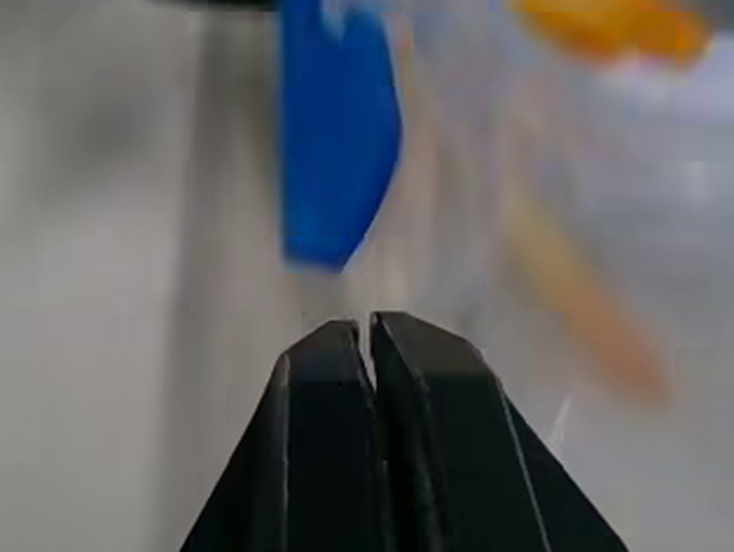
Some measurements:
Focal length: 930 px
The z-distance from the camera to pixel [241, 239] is 18.7 cm.
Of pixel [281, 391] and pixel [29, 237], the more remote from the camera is pixel [29, 237].
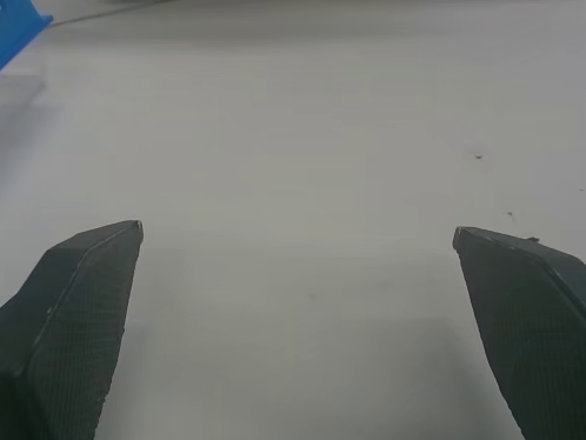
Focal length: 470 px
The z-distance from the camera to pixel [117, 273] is 8.3 cm.
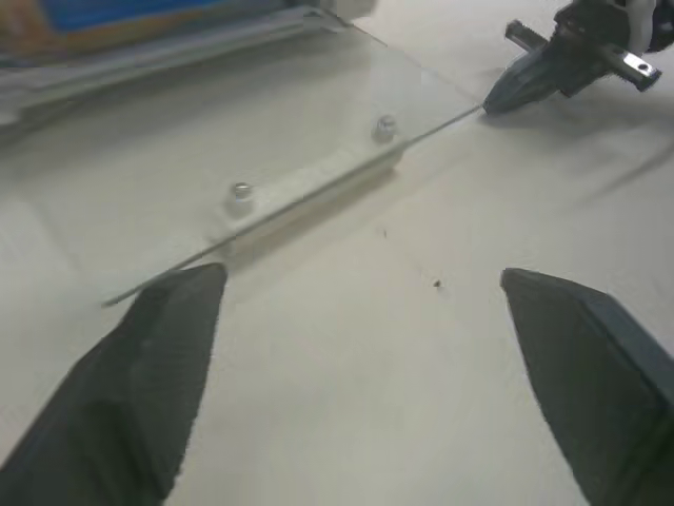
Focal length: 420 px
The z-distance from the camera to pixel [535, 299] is 8.8 cm.
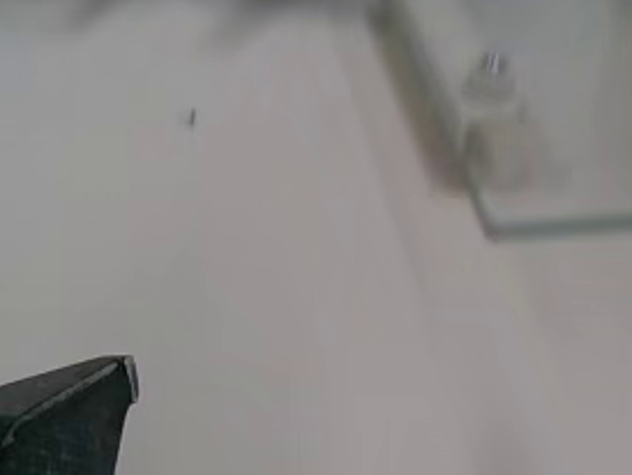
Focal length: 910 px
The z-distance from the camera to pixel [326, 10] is 34.5 cm.
